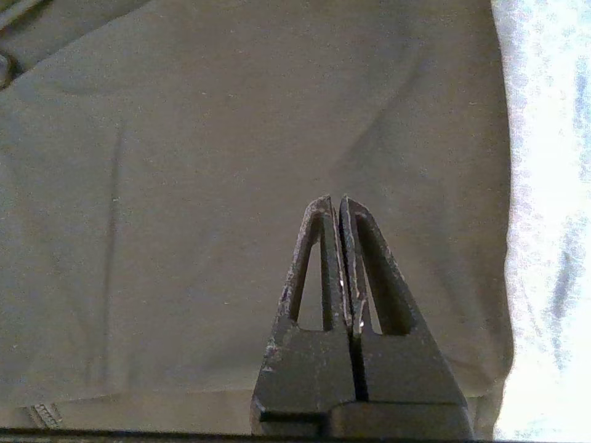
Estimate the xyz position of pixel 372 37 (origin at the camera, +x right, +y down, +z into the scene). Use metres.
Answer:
(0.034, -0.082, 0.175)

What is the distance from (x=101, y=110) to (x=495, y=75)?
19.1cm

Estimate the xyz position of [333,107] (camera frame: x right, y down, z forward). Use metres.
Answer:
(0.018, -0.053, 0.185)

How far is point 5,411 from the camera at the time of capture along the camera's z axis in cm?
25.2

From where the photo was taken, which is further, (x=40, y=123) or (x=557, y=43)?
(x=40, y=123)

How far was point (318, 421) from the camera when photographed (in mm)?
66

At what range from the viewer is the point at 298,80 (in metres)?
0.187

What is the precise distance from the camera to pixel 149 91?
20.1 cm

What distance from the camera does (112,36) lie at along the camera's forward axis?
200 millimetres

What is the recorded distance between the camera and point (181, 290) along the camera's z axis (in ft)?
0.705

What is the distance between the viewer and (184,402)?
0.752 ft

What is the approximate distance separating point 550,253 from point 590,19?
10.1 cm

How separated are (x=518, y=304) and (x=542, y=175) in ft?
0.208

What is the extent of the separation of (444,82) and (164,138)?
13.6 centimetres

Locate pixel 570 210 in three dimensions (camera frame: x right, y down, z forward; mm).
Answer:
(125, -5, 176)

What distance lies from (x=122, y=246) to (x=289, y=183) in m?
0.099

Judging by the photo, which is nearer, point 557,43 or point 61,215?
point 557,43

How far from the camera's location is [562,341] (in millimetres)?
192

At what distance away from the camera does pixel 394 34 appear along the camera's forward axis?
17.3 centimetres

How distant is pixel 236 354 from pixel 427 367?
160 mm

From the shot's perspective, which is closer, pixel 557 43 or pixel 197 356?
pixel 557 43
